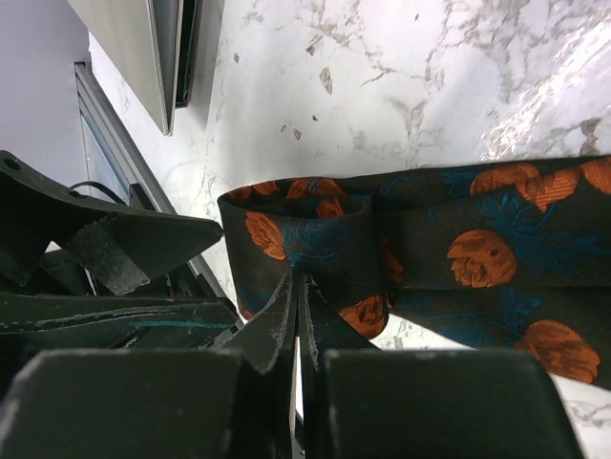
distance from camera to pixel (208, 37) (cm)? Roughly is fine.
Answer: Roughly 23 centimeters
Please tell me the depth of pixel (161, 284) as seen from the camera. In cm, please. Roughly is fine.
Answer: Roughly 38 centimeters
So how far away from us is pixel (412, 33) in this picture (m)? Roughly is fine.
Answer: Roughly 0.13 meters
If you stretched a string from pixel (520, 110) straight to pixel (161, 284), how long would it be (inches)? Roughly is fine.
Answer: Roughly 14 inches
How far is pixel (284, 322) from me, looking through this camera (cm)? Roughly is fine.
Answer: Roughly 9 centimeters
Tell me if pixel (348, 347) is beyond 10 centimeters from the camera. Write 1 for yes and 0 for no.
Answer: 0
